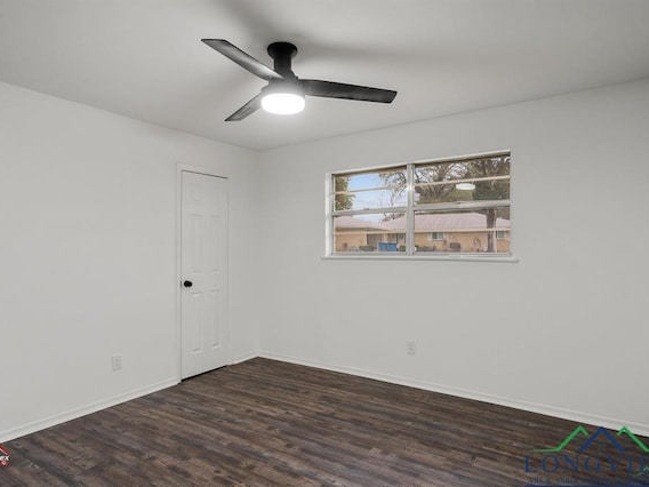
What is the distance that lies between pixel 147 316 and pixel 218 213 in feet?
4.36

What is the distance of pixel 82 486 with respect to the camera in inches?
88.7

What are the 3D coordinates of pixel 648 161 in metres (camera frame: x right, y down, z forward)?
(2.27, -0.57, 2.94)

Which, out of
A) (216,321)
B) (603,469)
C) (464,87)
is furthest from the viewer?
(216,321)

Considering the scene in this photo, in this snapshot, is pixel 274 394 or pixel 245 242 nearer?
pixel 274 394

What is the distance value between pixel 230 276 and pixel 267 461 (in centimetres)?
242

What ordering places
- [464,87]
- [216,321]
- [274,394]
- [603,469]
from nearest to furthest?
[603,469]
[464,87]
[274,394]
[216,321]

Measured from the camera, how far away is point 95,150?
334 centimetres

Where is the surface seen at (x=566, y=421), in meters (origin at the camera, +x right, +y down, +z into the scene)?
(1.81, 1.34, 3.13)

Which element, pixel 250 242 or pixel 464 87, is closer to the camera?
pixel 464 87

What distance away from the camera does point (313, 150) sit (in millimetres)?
4565

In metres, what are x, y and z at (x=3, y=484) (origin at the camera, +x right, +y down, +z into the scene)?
(-1.80, 1.35, 2.26)

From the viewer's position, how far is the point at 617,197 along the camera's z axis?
304 centimetres

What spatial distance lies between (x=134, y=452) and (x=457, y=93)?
3.41 m

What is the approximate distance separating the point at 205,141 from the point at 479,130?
2703 mm

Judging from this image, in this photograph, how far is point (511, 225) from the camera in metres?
3.46

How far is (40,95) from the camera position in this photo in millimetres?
2987

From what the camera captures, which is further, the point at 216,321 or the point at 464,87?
the point at 216,321

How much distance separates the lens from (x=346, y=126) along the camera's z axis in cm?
401

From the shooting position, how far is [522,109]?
11.1 feet

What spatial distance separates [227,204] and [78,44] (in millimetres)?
2412

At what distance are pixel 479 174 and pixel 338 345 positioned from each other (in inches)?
87.2

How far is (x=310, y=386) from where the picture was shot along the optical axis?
12.7 ft
